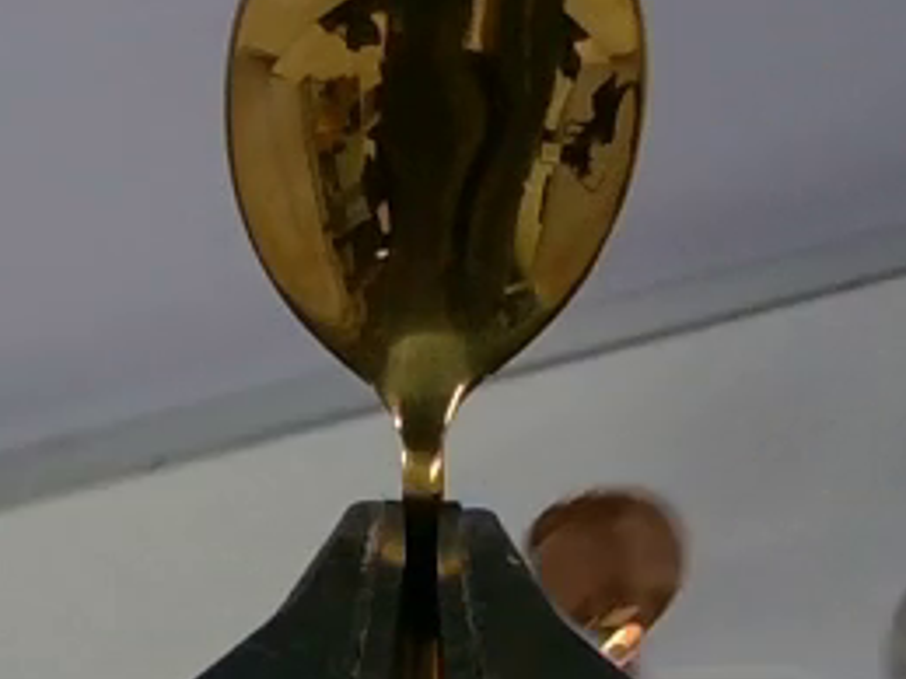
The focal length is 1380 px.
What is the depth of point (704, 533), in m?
0.499
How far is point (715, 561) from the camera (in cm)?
49.2
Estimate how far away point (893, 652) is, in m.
0.329
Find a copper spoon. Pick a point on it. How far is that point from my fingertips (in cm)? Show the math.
Where the fingertips would meet: pixel (418, 538), depth ≈ 14.9 cm
Copper spoon: pixel (610, 558), depth ≈ 31.6 cm
Forward = object depth - fingertip depth = 31.6 - 14.9 = 16.7 cm
Right of the fingertips ≈ 4.4 cm
Down from the fingertips ≈ 2.8 cm
Distance = √(forward² + right² + down²) = √(16.7² + 4.4² + 2.8²) = 17.5 cm
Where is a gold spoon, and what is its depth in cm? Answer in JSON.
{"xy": [439, 106], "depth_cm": 13.6}
